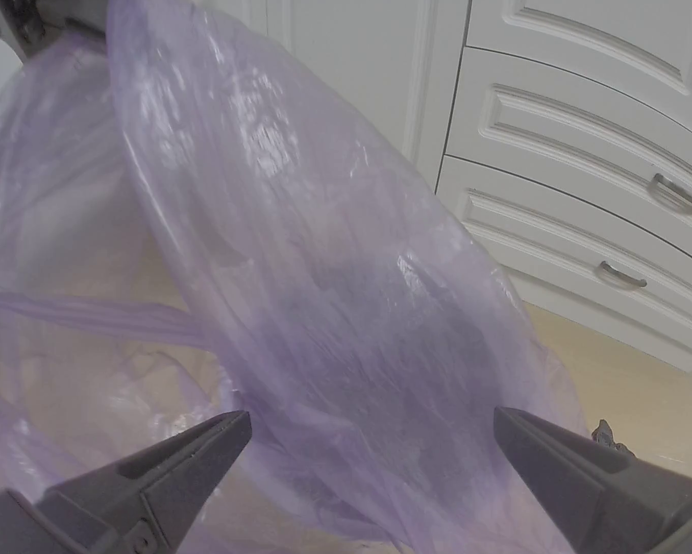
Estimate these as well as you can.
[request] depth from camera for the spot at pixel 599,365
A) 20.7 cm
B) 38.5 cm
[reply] B
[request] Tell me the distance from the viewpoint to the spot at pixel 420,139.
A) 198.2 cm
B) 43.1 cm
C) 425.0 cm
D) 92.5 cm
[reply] B
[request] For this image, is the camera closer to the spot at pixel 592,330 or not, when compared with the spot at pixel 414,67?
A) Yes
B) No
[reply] B
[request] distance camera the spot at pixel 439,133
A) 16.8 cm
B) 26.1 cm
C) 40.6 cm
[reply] C
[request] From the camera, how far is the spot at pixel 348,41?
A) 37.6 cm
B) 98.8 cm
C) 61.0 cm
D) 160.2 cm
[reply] A
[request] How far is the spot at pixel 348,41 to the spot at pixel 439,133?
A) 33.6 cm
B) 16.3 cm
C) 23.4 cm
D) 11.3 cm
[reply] C
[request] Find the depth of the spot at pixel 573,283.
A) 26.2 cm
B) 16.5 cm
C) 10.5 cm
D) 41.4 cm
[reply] D
